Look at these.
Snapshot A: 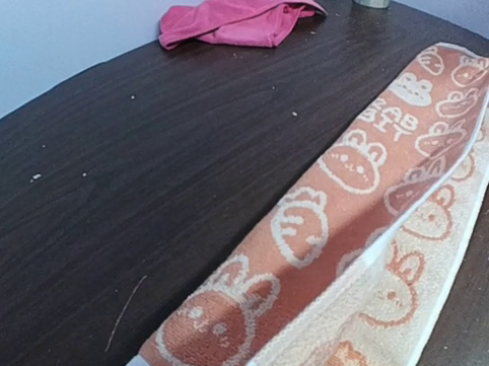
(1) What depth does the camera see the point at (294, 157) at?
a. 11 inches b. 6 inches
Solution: a. 11 inches
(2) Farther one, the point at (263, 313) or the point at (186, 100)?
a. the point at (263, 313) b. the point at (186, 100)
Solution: b. the point at (186, 100)
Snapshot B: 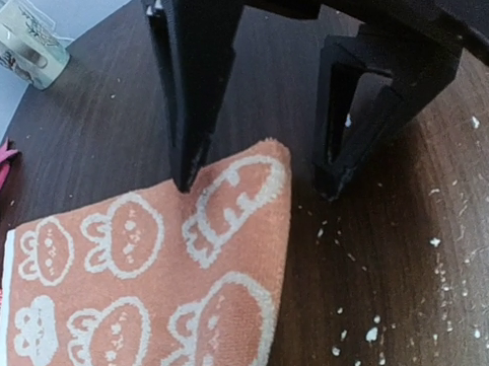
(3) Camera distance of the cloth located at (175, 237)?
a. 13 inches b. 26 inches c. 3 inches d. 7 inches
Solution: d. 7 inches
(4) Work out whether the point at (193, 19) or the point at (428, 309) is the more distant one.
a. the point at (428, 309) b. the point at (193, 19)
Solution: a. the point at (428, 309)
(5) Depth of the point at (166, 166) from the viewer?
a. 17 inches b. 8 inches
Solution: b. 8 inches
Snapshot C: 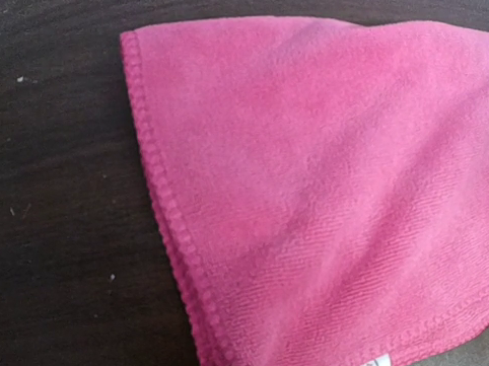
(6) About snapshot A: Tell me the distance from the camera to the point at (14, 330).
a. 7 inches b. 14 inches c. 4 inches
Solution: a. 7 inches
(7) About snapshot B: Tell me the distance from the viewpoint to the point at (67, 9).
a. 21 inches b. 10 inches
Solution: a. 21 inches
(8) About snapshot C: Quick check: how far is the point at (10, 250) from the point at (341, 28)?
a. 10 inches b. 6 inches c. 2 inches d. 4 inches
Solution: b. 6 inches
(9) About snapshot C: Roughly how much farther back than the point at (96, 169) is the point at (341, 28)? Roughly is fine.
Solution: 1 inch
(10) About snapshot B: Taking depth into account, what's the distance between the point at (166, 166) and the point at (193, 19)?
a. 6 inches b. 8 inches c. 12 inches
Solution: a. 6 inches
